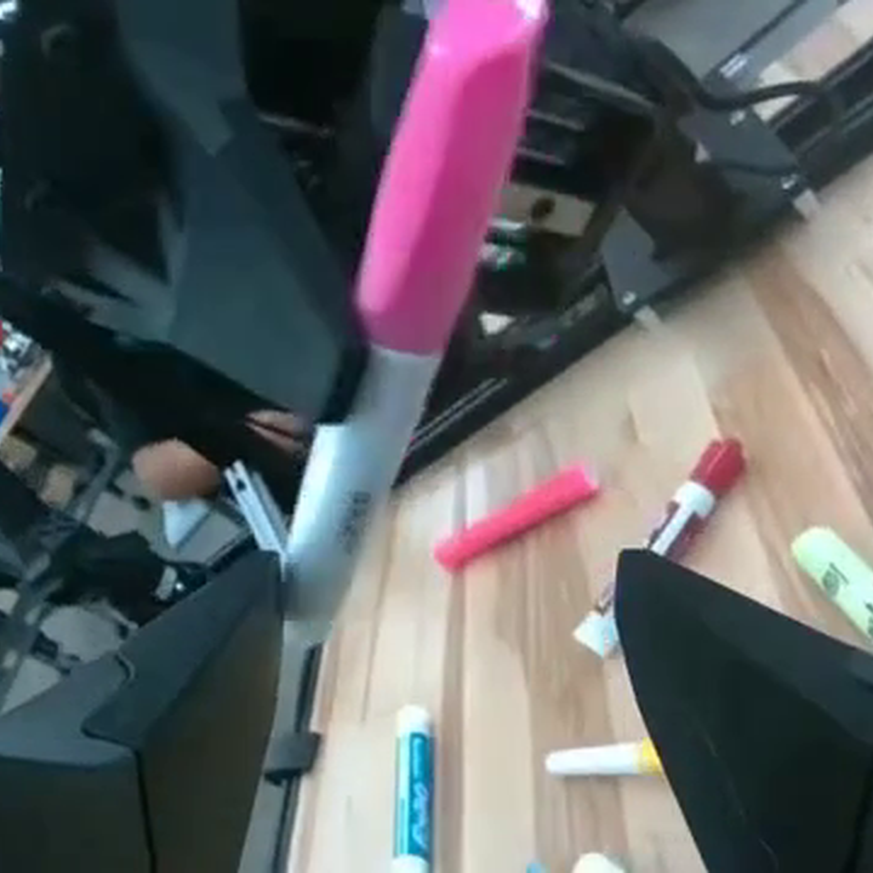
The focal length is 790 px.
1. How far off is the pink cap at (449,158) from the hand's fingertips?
2.2 inches in a straight line.
